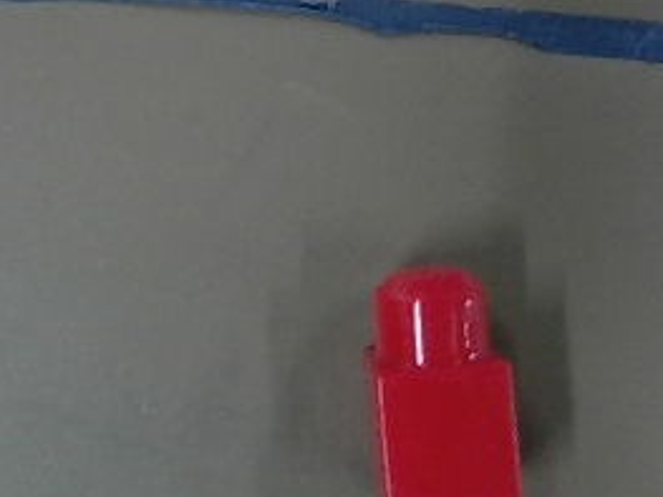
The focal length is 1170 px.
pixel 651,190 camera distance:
29.7 centimetres
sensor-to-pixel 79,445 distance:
29.3 centimetres
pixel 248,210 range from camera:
29.0 centimetres
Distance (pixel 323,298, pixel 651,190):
8.6 centimetres
